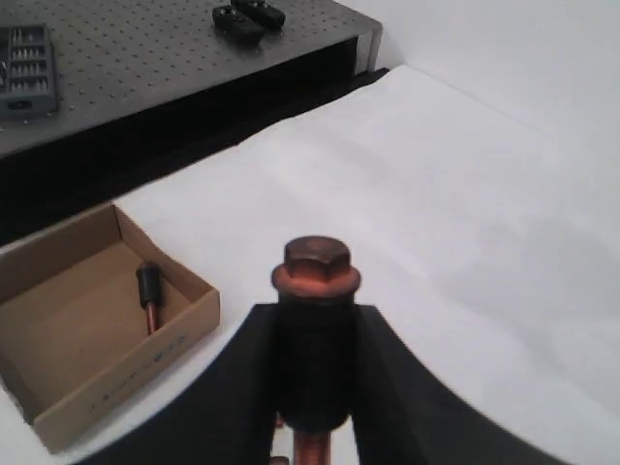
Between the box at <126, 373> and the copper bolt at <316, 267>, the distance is 28.0 centimeters.
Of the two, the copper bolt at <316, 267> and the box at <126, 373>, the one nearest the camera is the copper bolt.
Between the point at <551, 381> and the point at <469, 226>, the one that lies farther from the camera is the point at <469, 226>.
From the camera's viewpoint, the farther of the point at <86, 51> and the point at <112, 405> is the point at <86, 51>.
